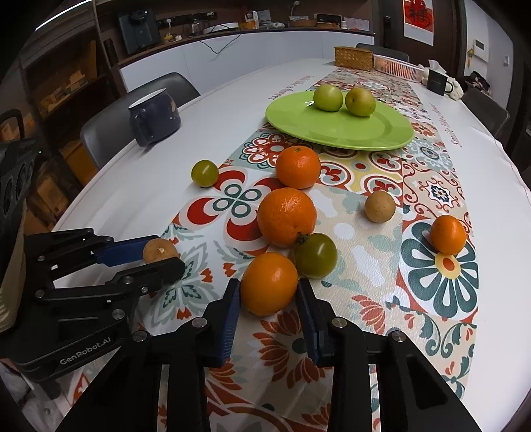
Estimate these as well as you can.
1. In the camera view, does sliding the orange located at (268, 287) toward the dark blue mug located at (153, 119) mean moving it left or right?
Left
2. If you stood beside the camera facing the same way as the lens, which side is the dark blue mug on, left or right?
Left
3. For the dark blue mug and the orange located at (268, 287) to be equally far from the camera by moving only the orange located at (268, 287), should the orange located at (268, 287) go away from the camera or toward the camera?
Away from the camera
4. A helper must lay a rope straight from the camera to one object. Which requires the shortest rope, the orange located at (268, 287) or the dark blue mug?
The orange
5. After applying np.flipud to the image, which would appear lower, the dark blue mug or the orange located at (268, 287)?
The dark blue mug
